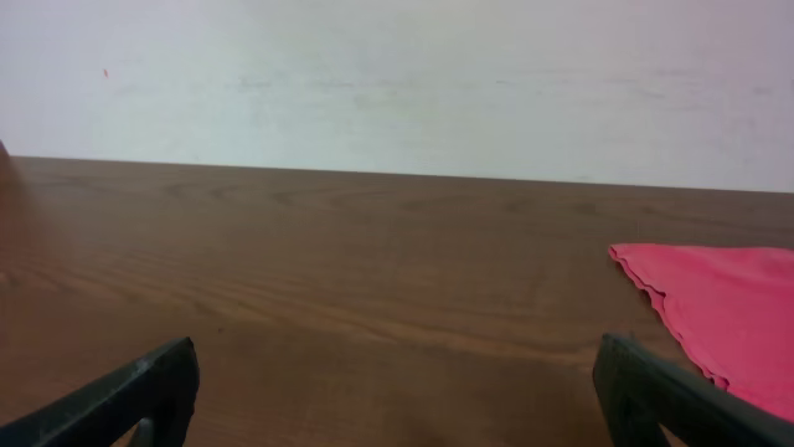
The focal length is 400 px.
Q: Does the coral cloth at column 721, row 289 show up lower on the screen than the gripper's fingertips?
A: no
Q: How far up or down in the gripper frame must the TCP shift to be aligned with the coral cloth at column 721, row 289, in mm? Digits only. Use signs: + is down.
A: 138
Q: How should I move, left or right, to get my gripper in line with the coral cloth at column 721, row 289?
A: right
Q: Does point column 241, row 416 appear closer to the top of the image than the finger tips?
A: no
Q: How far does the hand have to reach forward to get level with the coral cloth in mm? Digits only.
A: 237
